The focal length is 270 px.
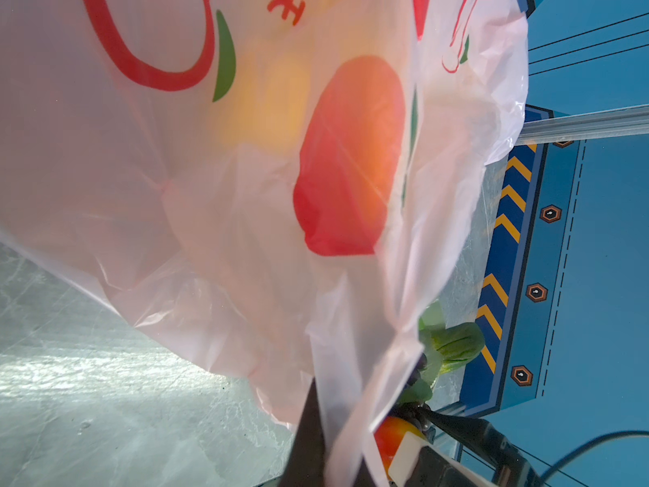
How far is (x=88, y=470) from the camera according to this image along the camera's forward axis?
181 mm

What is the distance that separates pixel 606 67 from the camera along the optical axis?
521 millimetres

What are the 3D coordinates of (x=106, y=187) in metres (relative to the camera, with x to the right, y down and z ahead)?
(-0.133, -0.032, 0.167)

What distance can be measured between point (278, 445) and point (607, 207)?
85.3cm

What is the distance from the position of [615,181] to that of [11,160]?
0.997 metres

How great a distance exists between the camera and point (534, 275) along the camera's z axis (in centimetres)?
70.9

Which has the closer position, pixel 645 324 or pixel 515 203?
pixel 645 324

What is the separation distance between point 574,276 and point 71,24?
923 mm

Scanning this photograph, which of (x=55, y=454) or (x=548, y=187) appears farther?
(x=548, y=187)

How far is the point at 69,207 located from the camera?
157 millimetres

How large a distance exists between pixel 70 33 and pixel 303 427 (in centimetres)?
21.6

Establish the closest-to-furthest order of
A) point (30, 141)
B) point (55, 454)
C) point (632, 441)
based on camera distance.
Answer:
point (30, 141), point (55, 454), point (632, 441)

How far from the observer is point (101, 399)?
18.0 centimetres

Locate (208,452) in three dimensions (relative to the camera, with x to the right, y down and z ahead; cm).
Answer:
(-10.0, 16.9, 23.8)

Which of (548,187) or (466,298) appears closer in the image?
(466,298)

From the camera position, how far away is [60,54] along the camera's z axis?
0.481 feet

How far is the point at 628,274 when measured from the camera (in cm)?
59.3

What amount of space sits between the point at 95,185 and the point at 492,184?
0.748 meters

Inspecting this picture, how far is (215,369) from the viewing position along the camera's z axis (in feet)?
0.751

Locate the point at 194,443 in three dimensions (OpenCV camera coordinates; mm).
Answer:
(-107, 154, 228)

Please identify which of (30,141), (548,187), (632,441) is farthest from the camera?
(548,187)

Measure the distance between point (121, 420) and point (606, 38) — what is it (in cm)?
83.8

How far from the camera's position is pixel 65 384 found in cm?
16.7
